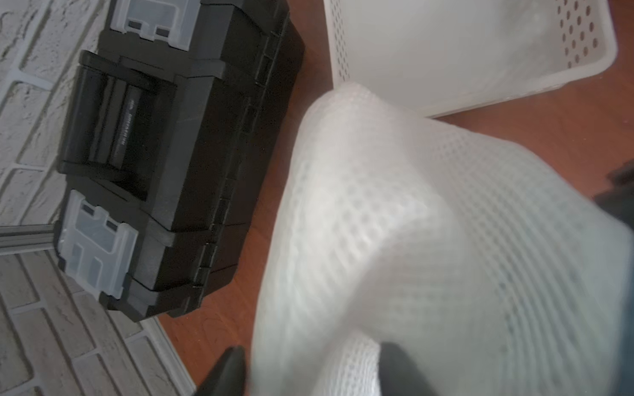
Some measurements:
the depth at point x=22, y=157, in centimetres? Point x=22, y=157 sits about 53.6 cm away.
Find the black toolbox. Give the pixel, then the depth in centimetres. (Use 'None' if it's out of view.) x=176, y=126, 33.0 cm
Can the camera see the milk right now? no
